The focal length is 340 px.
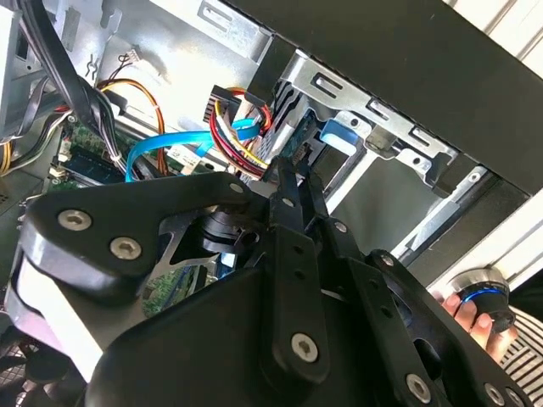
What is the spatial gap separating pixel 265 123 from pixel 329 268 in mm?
129

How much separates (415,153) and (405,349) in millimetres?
102

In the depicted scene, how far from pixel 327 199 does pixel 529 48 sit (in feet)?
0.820

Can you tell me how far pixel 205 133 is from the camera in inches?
8.17

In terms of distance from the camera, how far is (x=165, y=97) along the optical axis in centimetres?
29.8

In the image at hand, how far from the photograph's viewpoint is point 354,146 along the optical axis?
0.479ft

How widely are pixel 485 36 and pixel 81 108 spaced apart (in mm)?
196

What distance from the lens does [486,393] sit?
0.076 metres

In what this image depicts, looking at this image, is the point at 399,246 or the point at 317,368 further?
the point at 399,246

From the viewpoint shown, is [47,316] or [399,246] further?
[399,246]

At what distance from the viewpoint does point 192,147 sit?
27.1 cm

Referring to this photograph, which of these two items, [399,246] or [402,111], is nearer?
[402,111]

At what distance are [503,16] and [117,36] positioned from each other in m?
0.312

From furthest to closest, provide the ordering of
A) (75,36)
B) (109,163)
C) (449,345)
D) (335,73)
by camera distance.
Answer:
(109,163), (75,36), (335,73), (449,345)

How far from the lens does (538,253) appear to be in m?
0.389

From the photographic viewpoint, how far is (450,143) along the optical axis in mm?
134

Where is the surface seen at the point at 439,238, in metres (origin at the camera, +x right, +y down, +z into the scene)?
(0.080, 0.017, 0.159)

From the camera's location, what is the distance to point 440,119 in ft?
0.422

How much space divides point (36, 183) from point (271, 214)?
31.8 cm

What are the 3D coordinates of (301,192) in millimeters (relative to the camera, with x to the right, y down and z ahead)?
(14, -4, 151)

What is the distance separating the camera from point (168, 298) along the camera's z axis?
407mm

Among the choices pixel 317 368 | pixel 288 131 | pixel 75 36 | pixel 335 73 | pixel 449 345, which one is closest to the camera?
pixel 317 368

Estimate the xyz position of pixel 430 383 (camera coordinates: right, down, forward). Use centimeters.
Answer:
(3.3, 3.7, 6.8)
